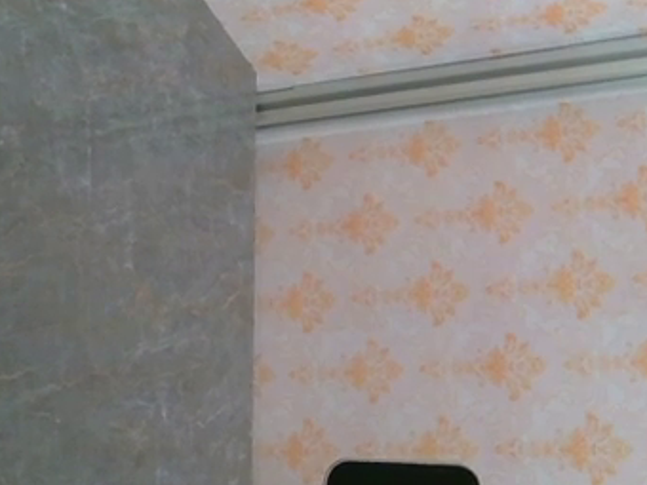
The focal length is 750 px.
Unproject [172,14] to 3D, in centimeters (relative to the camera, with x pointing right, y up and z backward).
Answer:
(-11.1, 16.6, -55.7)

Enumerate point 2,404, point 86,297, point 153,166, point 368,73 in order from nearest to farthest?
point 2,404
point 86,297
point 153,166
point 368,73

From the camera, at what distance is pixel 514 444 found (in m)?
0.635

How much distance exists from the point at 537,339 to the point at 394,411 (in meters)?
0.140

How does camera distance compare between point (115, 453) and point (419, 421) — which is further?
point (419, 421)

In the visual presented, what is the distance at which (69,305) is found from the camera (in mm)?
392

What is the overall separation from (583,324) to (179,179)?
36.3 cm

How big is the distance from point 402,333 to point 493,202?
14.7 centimetres

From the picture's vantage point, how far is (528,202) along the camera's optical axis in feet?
2.267

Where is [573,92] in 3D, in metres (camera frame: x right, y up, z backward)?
(0.227, 0.136, -0.701)

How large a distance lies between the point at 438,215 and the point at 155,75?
1.007 ft

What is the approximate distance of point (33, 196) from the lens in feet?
1.222

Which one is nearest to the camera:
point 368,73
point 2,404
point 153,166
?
point 2,404

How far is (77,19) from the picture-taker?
0.429 m

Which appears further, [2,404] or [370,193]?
[370,193]

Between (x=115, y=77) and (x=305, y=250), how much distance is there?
31.3 centimetres

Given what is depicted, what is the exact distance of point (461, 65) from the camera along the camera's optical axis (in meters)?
0.714

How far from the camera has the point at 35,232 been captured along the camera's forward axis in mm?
369

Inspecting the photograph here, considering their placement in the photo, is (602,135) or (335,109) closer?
(602,135)

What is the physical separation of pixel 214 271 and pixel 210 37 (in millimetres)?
194

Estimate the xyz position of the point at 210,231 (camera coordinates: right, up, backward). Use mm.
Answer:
(-89, 8, -586)

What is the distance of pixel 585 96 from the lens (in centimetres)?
70.2

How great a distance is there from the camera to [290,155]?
2.520 ft
